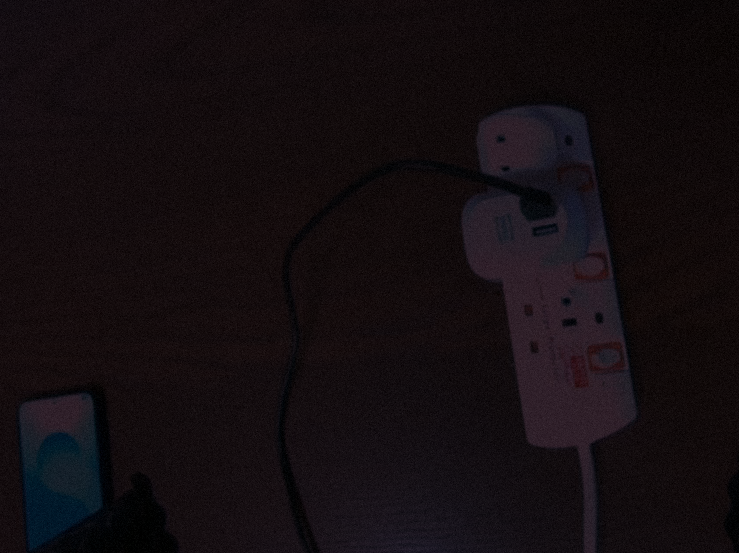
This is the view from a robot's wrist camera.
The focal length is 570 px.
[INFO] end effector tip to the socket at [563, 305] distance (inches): 9.9
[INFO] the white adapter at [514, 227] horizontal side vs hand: right
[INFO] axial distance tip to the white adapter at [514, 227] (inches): 9.1
